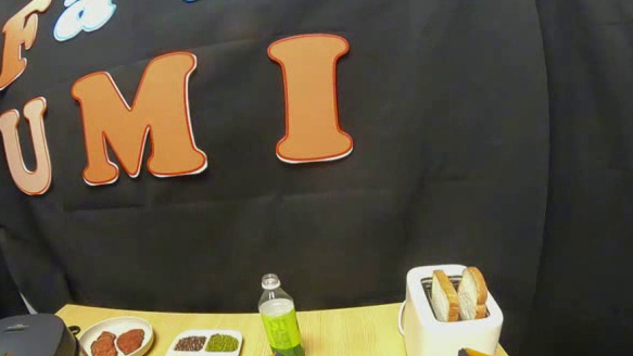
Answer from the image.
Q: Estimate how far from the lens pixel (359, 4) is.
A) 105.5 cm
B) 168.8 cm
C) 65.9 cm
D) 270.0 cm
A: C
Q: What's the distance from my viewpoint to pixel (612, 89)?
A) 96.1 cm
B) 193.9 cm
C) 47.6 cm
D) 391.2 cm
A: C
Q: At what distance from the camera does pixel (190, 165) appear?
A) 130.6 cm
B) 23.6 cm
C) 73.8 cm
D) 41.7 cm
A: C
